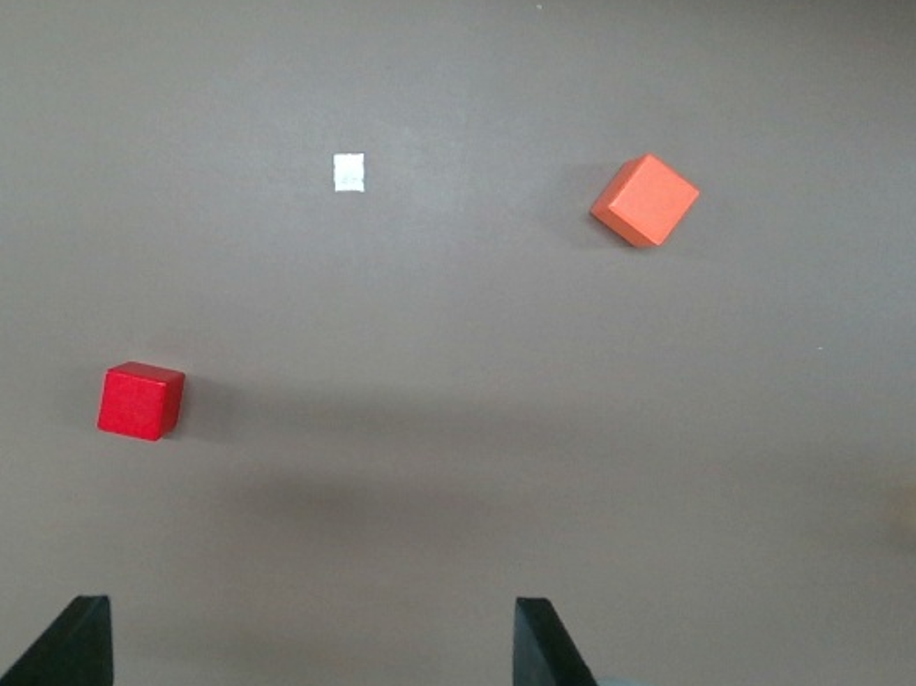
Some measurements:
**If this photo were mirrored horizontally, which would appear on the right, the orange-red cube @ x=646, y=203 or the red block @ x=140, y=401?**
the red block

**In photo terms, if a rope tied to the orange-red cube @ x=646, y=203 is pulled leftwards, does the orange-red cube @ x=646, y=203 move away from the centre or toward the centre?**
toward the centre

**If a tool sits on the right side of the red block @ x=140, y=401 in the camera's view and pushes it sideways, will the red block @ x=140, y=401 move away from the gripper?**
yes

